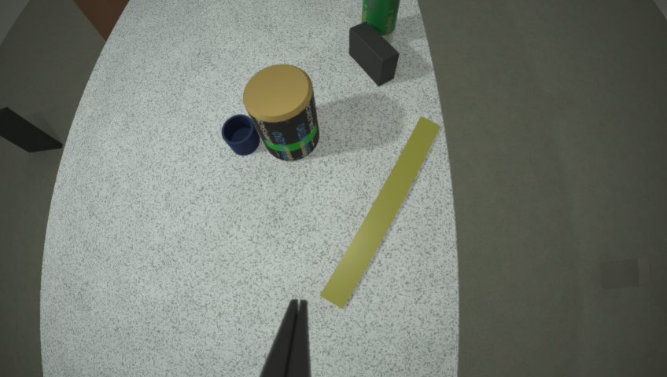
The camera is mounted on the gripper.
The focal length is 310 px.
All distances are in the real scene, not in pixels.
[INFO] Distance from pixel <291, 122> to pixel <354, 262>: 17.2 centimetres
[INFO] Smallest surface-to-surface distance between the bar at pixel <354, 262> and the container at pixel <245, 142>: 16.9 centimetres
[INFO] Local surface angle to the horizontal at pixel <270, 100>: 0 degrees
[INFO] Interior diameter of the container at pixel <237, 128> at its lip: 3.7 centimetres
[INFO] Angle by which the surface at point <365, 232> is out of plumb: 90 degrees
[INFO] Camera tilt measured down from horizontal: 73 degrees
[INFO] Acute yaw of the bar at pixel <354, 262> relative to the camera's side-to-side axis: 60 degrees
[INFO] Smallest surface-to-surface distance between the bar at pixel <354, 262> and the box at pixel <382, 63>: 7.3 centimetres
